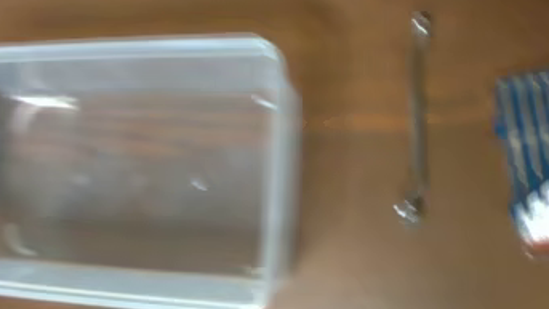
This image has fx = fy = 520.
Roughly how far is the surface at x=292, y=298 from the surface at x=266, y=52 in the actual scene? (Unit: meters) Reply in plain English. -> The surface at x=292, y=298 and the surface at x=266, y=52 are 0.199 meters apart.
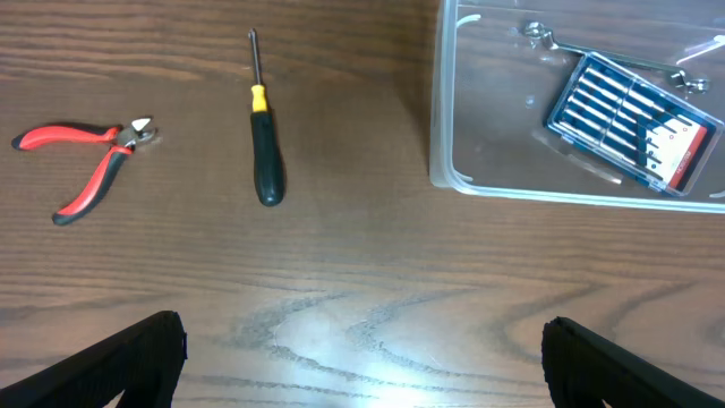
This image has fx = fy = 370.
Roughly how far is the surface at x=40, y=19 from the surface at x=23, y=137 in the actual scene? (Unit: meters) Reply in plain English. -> The surface at x=40, y=19 and the surface at x=23, y=137 are 0.102 meters apart.
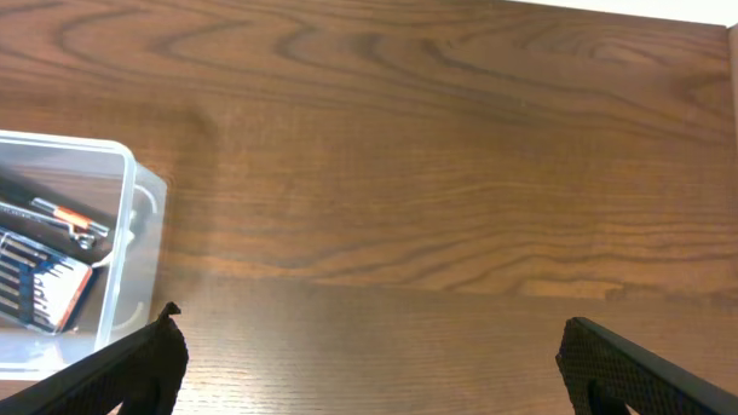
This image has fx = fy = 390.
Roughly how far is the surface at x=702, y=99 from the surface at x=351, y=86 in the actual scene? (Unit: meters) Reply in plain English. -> The surface at x=702, y=99 and the surface at x=351, y=86 are 0.429 meters apart.
